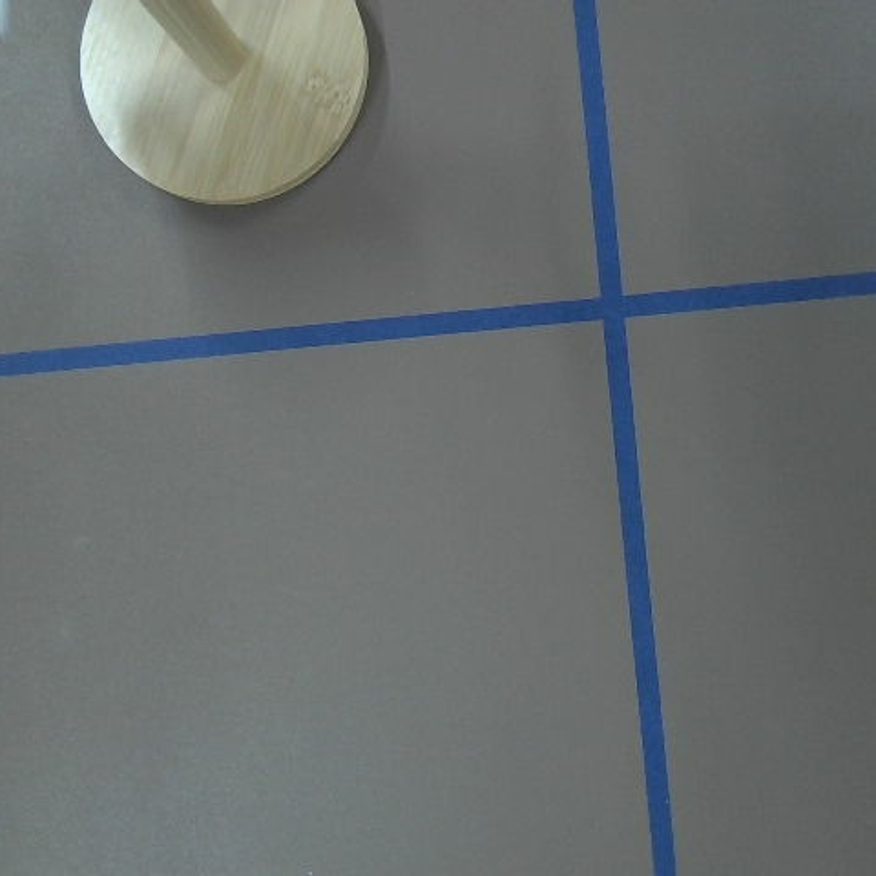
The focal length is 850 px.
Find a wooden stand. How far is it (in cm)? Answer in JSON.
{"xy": [227, 99], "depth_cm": 37.4}
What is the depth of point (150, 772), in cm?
39.0
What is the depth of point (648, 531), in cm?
38.4
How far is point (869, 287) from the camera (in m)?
0.382
